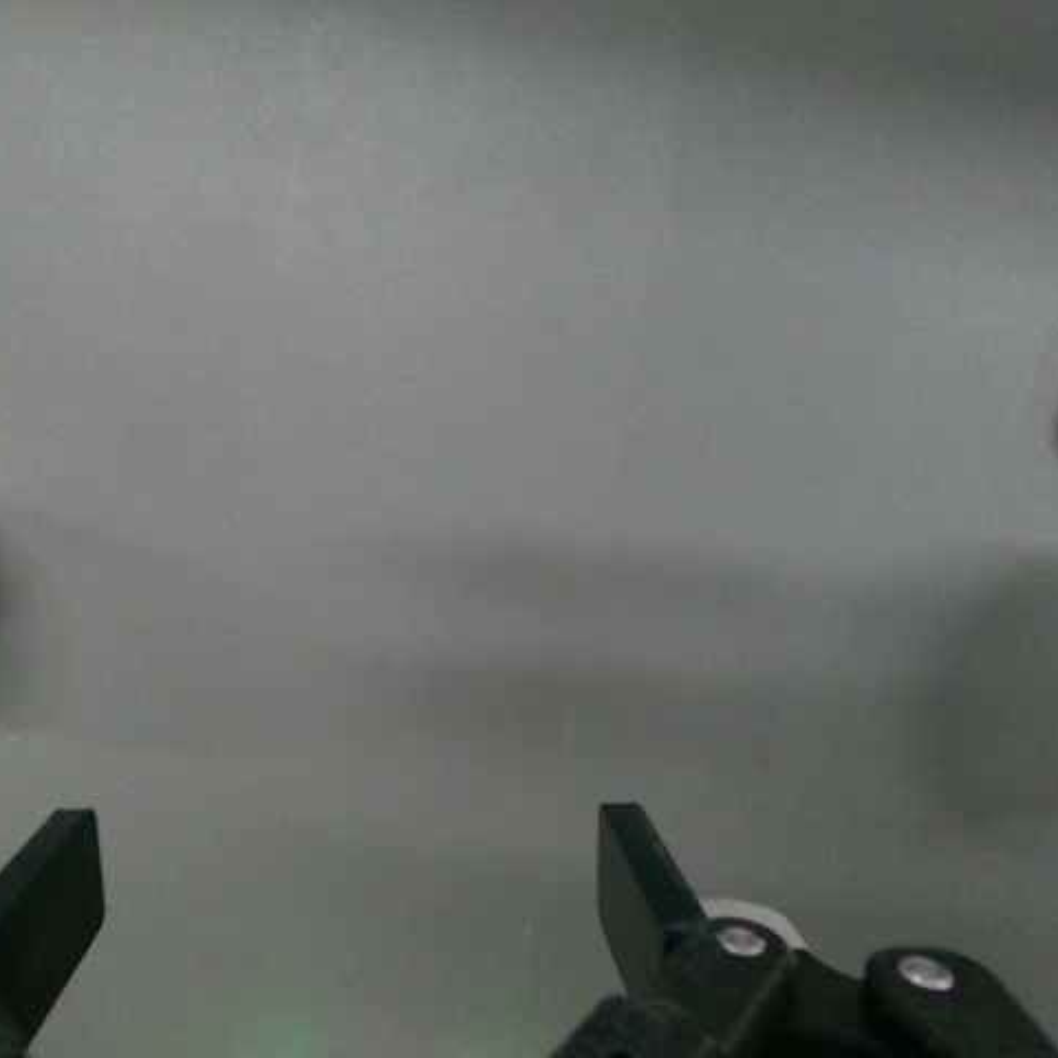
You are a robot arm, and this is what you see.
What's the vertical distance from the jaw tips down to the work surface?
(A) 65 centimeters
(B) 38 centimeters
B
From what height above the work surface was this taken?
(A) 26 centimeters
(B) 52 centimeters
B
